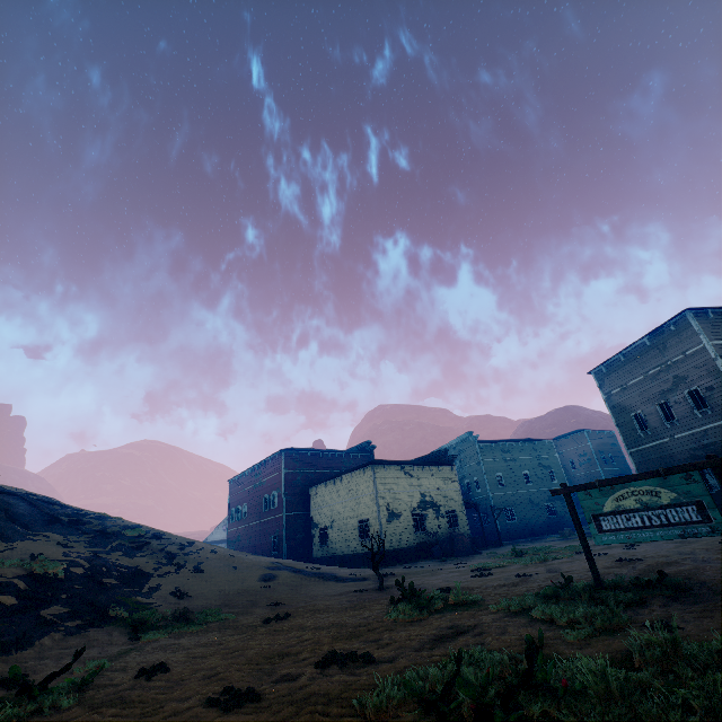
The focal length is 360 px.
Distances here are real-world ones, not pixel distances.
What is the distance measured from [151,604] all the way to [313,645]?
9.20 meters

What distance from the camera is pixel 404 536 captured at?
2744 centimetres

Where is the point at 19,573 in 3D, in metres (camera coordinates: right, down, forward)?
(-10.31, 6.42, 10.91)

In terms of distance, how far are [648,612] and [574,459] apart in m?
61.5

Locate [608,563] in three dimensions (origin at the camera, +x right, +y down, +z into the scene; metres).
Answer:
(8.12, 6.64, 11.84)

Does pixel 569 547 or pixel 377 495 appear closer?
pixel 569 547

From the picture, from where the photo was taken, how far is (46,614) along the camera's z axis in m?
9.78

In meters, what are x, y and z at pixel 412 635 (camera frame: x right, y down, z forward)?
(0.92, 4.92, 6.47)

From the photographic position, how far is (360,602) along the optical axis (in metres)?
10.8

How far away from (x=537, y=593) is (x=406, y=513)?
21474mm

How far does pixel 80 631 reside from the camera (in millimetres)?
9727

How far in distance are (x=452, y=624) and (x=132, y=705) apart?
525cm

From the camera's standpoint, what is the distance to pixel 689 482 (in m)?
7.02

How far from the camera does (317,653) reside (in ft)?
19.9

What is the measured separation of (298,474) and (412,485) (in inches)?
501

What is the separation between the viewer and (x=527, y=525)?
4234cm

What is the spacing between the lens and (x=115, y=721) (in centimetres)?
434

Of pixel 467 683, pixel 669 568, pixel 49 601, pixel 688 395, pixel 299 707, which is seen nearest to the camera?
pixel 467 683

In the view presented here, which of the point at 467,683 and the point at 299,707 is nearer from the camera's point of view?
the point at 467,683

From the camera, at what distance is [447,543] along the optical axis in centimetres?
2662

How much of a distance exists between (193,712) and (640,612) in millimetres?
6922

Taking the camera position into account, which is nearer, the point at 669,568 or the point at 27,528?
the point at 669,568

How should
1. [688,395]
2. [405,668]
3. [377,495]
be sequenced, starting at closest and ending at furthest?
[405,668] < [688,395] < [377,495]
